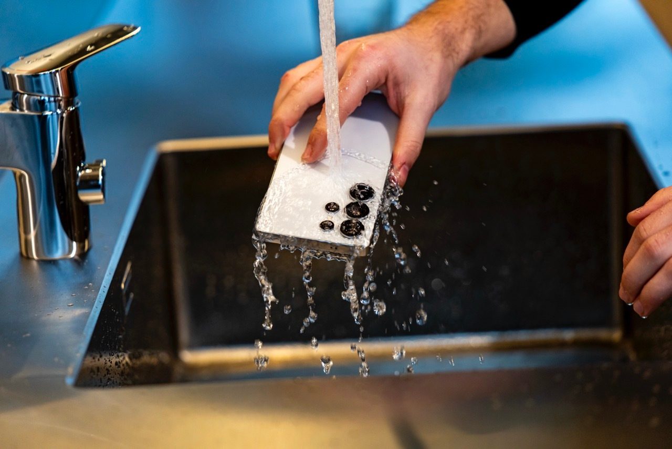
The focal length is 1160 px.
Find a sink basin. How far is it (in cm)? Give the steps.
Pixel: (463, 228)
Edges: (96, 302), (629, 233)
Apparent size = sqrt((629 - 96)^2 + (302 - 233)^2) = 537 px
Actual size: about 41.0 cm
Distance from the camera = focal length * actual size / apparent size = 1160 * 41.0 / 537 = 88.6 cm
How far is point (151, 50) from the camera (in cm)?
104.9
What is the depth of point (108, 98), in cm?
95.8
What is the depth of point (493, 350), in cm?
88.3
